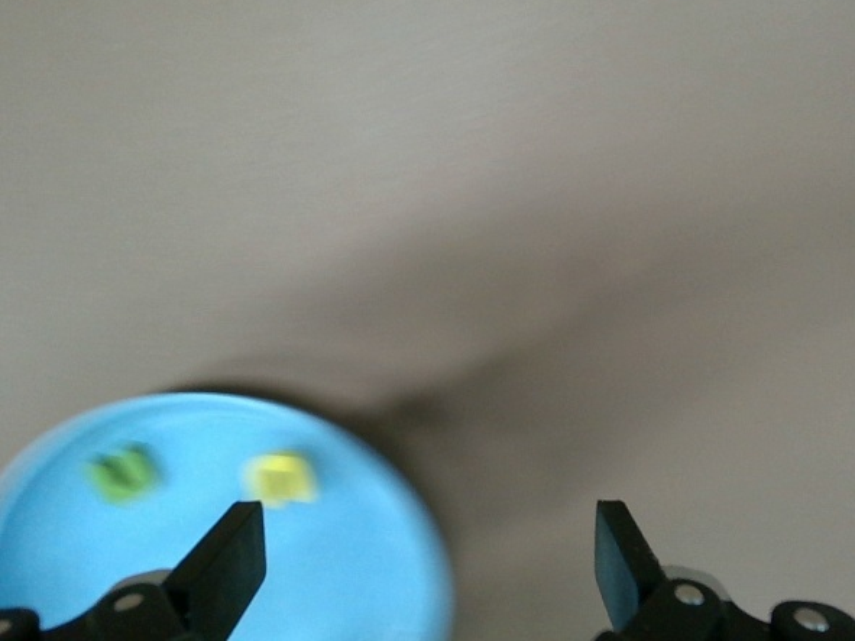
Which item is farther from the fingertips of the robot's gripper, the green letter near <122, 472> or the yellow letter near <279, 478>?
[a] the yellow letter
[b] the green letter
b
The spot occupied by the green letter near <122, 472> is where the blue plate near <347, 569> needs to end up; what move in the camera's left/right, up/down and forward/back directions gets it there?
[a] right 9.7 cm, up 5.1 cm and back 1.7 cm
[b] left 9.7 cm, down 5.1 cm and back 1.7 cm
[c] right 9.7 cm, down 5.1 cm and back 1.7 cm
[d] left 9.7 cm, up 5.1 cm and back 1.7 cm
d
